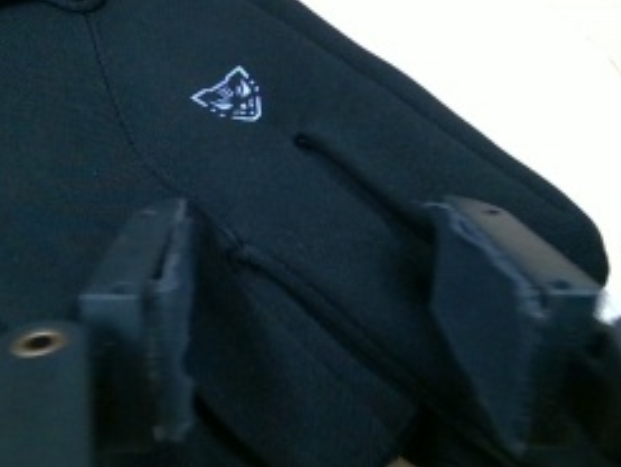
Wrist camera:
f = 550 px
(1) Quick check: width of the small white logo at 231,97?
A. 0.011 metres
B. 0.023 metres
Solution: A. 0.011 metres
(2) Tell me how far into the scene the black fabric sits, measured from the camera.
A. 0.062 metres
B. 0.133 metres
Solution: B. 0.133 metres
